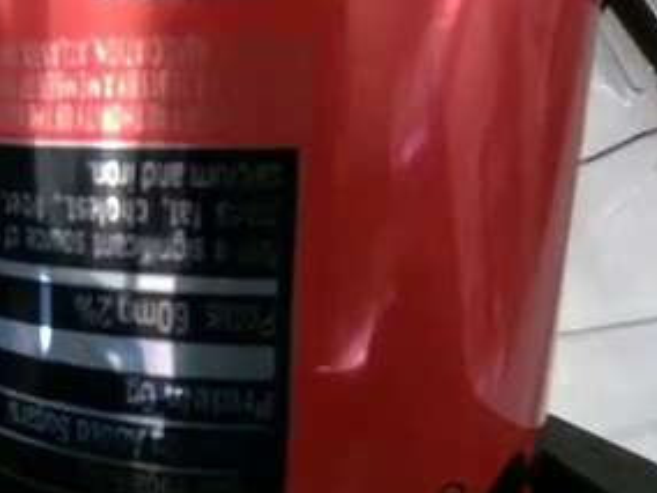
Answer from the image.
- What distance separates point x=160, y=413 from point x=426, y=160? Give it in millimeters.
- Approx. 31 millimeters.
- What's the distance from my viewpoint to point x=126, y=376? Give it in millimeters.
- Approx. 62 millimeters.
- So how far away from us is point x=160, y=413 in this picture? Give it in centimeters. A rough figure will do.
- Approx. 6 centimeters.
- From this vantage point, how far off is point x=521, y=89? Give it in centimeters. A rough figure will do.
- Approx. 7 centimeters.
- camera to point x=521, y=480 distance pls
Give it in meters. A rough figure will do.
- Approx. 0.08 meters.
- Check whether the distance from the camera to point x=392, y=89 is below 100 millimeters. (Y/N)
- Y.
